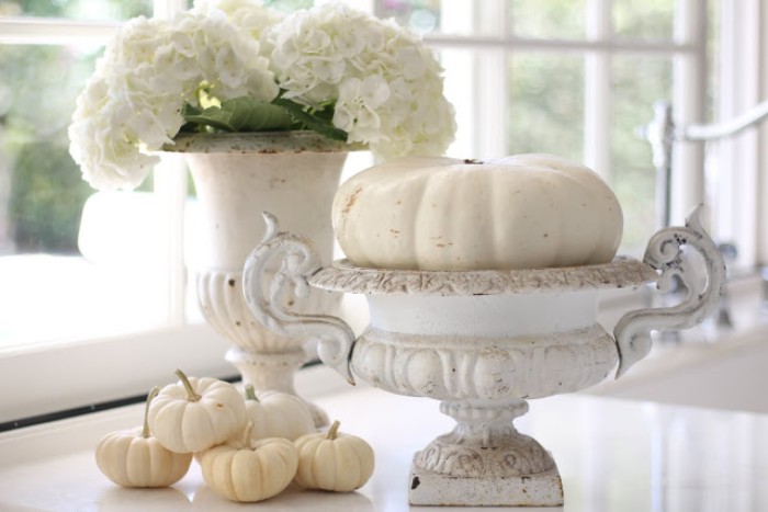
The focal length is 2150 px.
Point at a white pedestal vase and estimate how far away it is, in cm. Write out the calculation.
Pixel: (240, 228)
Edge pixels: (258, 390), (260, 134)
Span in pixels = sqrt((260 - 258)**2 + (390 - 134)**2) = 256 px
Actual span ~ 24.0 cm
Depth = focal length * actual span / span in pixels = 2150 * 24.0 / 256 = 201.6 cm
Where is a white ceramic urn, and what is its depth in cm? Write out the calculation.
Pixel: (484, 348)
Edge pixels: (270, 328), (714, 305)
Span in pixels = sqrt((714 - 270)**2 + (328 - 305)**2) = 445 px
Actual span ~ 36.8 cm
Depth = focal length * actual span / span in pixels = 2150 * 36.8 / 445 = 177.8 cm
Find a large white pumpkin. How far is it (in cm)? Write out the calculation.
Pixel: (477, 214)
Edge pixels: (332, 216), (620, 214)
Span in pixels = sqrt((620 - 332)**2 + (216 - 214)**2) = 288 px
Actual span ~ 23.3 cm
Depth = focal length * actual span / span in pixels = 2150 * 23.3 / 288 = 173.9 cm
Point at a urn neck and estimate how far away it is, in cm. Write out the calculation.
Pixel: (483, 314)
Edge pixels: (371, 316), (595, 311)
Span in pixels = sqrt((595 - 371)**2 + (316 - 311)**2) = 224 px
Actual span ~ 18.3 cm
Depth = focal length * actual span / span in pixels = 2150 * 18.3 / 224 = 175.6 cm
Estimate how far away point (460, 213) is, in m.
1.722
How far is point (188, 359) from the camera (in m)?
2.280
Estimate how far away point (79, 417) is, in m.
2.087
